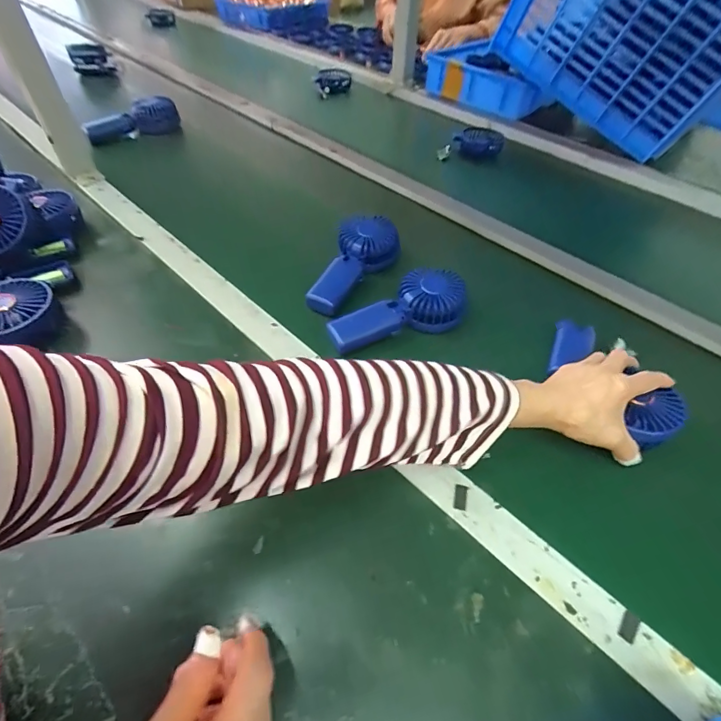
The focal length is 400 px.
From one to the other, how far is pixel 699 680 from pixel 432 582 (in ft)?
0.625

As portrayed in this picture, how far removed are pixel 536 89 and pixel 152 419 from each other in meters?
1.017

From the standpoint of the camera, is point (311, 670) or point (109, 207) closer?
point (311, 670)

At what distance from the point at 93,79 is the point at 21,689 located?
3.903ft

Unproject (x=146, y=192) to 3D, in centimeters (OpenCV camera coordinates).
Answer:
(-46.6, -36.6, 86.9)

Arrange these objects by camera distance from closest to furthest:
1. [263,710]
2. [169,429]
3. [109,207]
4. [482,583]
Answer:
1. [169,429]
2. [263,710]
3. [482,583]
4. [109,207]

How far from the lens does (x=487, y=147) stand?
0.805m

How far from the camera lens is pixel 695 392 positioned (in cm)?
52.0

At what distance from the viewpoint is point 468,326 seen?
2.219 ft

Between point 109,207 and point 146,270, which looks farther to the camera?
point 109,207

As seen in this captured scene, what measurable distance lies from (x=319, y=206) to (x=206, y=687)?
823 mm

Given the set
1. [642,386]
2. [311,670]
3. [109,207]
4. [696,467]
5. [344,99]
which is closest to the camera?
[311,670]

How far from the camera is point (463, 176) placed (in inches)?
33.29

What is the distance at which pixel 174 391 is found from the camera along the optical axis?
208mm

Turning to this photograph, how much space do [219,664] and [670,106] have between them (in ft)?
3.365

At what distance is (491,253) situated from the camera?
0.622 metres

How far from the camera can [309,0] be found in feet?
4.129

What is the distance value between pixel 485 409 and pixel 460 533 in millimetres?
110

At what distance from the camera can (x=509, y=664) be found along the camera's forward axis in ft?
0.931

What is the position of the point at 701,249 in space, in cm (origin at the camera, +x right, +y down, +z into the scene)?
(74.1, -24.2, 86.6)

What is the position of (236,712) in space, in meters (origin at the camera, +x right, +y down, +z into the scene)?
(-0.067, 0.189, 0.215)

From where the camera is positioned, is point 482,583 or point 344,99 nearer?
point 482,583

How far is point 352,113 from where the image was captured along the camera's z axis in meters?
1.077
